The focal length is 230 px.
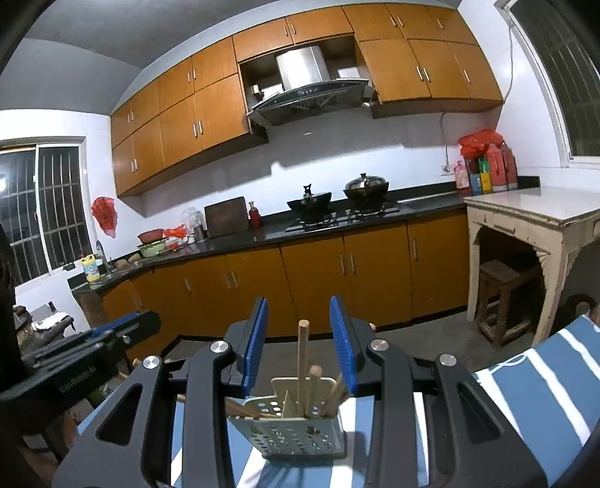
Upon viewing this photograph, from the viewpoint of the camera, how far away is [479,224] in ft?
3.188

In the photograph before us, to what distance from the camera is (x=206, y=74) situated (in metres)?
1.379

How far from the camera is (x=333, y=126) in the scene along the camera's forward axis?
168.0cm

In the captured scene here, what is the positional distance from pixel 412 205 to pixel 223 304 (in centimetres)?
148.1

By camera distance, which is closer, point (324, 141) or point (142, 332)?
point (142, 332)

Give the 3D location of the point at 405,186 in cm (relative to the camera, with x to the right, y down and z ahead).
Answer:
(85.0, -45.5, 167.6)

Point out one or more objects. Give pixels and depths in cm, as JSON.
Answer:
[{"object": "perforated metal holder", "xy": [296, 432], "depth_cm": 20.2}, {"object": "wooden stick", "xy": [302, 366], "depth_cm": 15.8}]

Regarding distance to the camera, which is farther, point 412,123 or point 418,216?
point 412,123

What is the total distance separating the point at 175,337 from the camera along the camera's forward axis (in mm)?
1725

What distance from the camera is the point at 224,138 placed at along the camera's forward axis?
1490mm

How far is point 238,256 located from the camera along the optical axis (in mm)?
1452

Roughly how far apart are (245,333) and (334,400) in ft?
0.472

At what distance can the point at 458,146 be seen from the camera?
4.902 ft

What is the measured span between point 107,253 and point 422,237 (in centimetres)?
259.3

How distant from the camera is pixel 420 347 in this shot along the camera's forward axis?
1.138 m

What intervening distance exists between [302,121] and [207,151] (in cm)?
79.5

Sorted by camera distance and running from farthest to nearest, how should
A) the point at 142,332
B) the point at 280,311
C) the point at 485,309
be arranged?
the point at 280,311 → the point at 485,309 → the point at 142,332

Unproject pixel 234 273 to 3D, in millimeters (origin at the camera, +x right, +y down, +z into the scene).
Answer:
(-431, 197, 1489)
